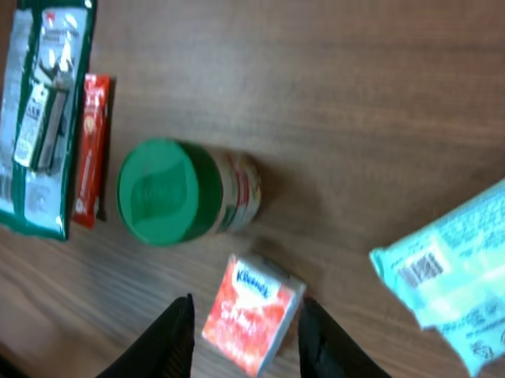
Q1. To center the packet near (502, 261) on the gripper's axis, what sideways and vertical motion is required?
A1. Right by 128 mm; down by 33 mm.

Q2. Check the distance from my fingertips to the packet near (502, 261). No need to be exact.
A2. Roughly 148 mm.

